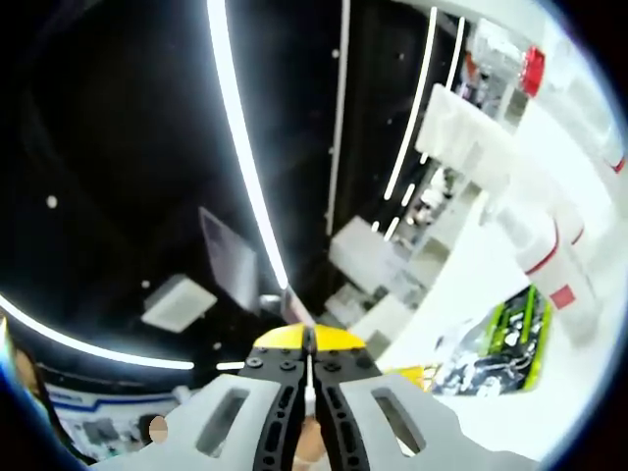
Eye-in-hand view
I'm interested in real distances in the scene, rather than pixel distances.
d(pixel (207, 94), pixel (391, 124)): 3.53 metres.
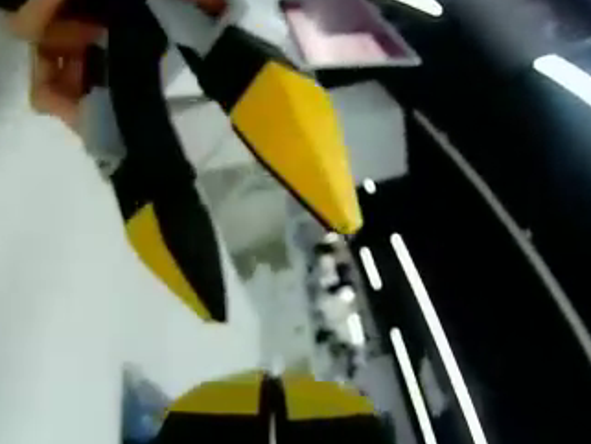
d(pixel (396, 159), pixel (37, 196)): 4.81 metres.
